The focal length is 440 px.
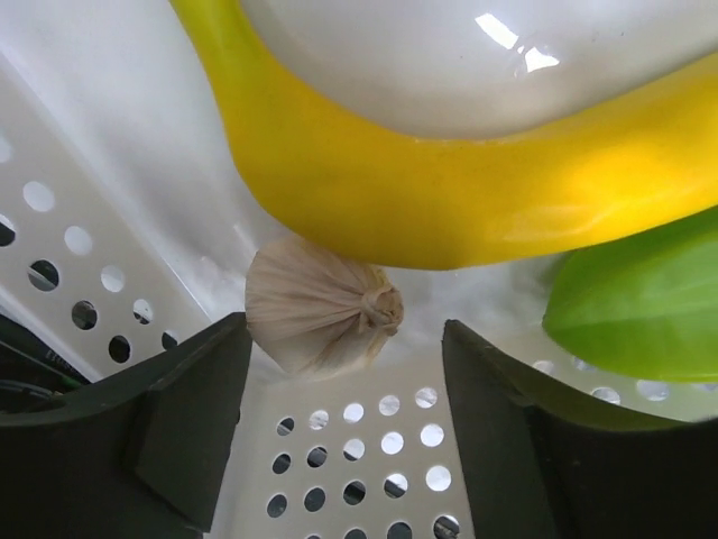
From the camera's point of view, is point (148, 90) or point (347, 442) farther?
point (347, 442)

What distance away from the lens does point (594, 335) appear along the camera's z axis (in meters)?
0.133

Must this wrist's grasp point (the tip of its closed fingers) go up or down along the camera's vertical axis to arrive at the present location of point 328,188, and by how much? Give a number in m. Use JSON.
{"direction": "up", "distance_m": 0.040}

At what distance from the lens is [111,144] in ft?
0.417

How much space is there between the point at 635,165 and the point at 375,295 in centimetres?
7.3

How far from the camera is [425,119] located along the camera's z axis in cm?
12.2

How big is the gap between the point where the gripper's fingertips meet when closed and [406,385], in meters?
0.044

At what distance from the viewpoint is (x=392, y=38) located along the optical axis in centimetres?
11.0

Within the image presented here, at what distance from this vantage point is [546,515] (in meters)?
0.066

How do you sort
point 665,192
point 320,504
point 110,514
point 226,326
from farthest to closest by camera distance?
point 320,504, point 226,326, point 665,192, point 110,514

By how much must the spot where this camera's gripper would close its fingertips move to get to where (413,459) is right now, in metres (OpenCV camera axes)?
(0.024, 0.046, 0.004)

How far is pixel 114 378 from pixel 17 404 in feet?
0.396

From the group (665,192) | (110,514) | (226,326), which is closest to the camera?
(110,514)

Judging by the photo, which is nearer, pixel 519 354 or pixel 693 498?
pixel 693 498

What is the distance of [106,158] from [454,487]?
0.149 metres

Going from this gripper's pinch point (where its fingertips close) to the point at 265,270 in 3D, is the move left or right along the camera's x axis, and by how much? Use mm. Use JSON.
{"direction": "left", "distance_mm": 23}

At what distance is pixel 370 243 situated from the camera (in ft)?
0.374

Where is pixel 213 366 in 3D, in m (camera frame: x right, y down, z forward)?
(-0.038, 0.023, 0.111)

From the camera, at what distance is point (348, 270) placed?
130mm

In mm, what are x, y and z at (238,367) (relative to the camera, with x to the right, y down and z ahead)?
(-38, 28, 133)

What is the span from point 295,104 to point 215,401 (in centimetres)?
7.6

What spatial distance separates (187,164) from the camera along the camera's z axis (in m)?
0.131

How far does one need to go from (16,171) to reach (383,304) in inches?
4.06

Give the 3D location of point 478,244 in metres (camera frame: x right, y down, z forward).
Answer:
(0.030, -0.008, 0.112)

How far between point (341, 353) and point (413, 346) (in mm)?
50

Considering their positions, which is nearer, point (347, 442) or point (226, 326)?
point (226, 326)

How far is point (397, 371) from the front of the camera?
183 mm
